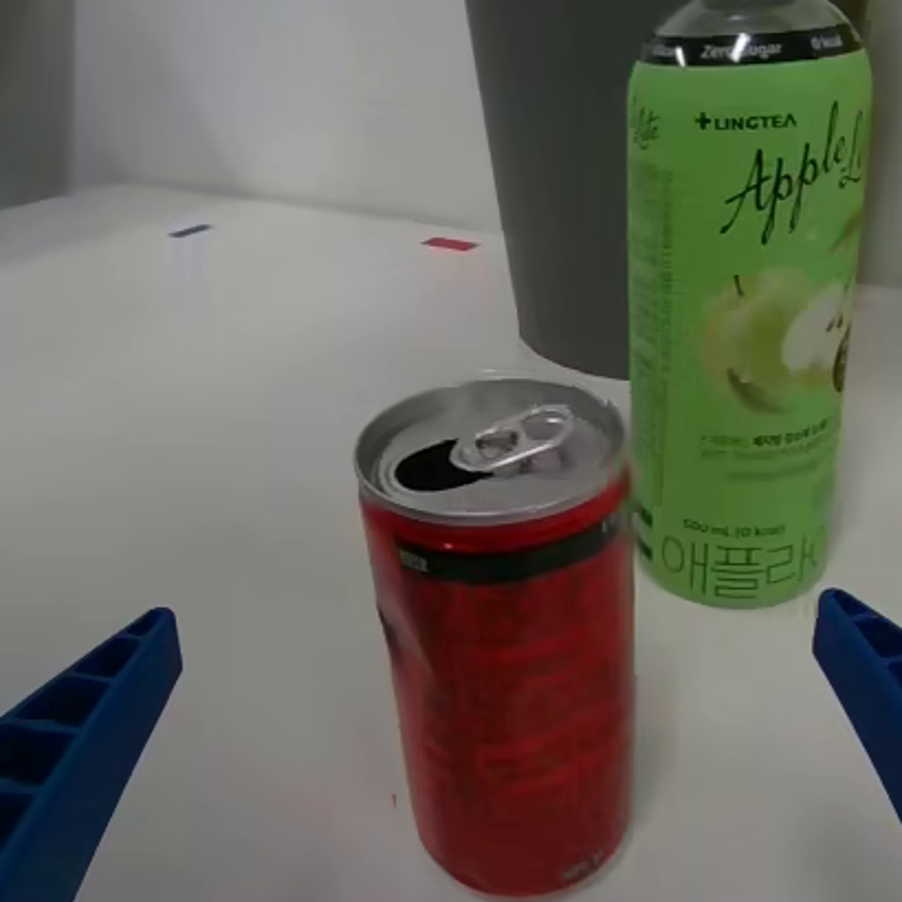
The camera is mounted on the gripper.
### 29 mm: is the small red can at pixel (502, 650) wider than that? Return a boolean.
True

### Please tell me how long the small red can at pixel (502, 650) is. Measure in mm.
112 mm

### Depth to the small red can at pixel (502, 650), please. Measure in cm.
15.4 cm

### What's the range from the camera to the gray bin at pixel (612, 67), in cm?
34.4 cm

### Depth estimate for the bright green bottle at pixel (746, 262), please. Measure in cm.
21.7 cm

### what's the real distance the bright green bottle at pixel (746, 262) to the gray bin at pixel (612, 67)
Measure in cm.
15.9 cm

